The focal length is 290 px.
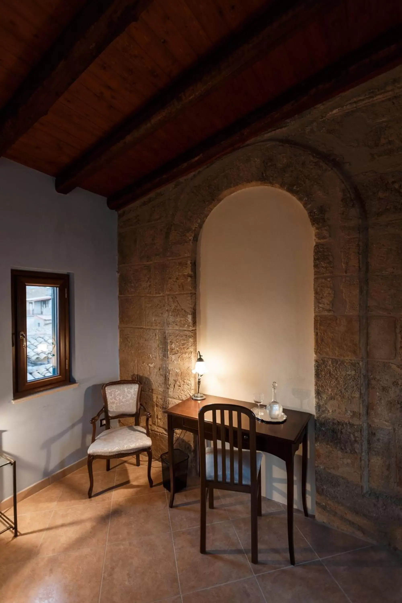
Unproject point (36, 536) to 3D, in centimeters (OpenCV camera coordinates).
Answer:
(-120, 172, 213)

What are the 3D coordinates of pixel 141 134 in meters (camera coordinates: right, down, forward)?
(-0.45, -1.26, 2.21)

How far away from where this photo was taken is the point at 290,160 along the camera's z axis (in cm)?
235

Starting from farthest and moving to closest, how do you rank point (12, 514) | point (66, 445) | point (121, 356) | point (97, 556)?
point (121, 356), point (66, 445), point (12, 514), point (97, 556)

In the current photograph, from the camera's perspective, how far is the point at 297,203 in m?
2.39

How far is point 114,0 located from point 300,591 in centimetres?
328

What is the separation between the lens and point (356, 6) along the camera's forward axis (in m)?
1.64

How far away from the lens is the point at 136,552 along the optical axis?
2002mm

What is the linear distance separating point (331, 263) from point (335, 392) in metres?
0.96

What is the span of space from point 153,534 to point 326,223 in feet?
8.71

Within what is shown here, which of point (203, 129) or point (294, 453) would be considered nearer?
point (294, 453)

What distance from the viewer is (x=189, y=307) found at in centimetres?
292

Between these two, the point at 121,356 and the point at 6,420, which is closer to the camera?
the point at 6,420

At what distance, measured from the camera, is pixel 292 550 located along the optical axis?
1.90 metres

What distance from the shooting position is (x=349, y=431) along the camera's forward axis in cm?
213

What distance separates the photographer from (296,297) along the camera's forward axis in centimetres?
241

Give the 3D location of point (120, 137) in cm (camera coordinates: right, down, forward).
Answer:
(-64, -129, 229)

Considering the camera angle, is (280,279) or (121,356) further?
(121,356)

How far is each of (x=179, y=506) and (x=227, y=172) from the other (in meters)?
2.95

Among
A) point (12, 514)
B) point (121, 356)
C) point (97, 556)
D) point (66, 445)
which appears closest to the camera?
point (97, 556)

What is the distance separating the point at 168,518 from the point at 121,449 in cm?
65

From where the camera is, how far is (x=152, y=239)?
320 cm

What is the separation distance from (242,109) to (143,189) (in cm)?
127
